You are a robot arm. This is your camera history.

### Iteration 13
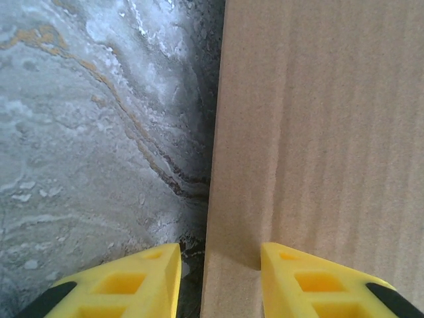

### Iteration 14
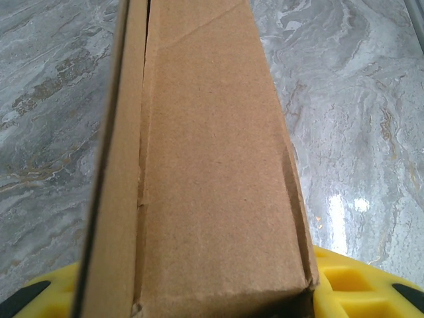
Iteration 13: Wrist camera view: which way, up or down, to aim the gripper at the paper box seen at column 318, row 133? up
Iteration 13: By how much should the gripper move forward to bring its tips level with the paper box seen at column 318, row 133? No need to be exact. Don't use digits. one inch
